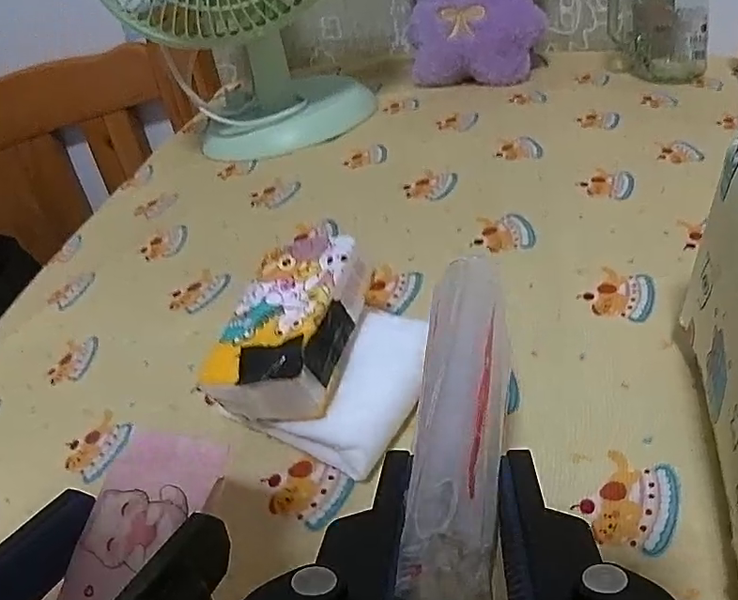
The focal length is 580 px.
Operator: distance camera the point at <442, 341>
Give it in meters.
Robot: approximately 0.131 meters
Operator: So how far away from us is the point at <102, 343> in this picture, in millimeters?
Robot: approximately 317 millimeters
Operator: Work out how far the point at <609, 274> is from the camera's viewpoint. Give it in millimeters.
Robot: approximately 270 millimeters
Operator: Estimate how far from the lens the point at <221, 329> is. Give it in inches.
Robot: approximately 11.8 inches
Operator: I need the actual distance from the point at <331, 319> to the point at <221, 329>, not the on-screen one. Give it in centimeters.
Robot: approximately 10.7 centimeters
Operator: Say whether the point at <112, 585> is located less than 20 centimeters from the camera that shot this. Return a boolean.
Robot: true
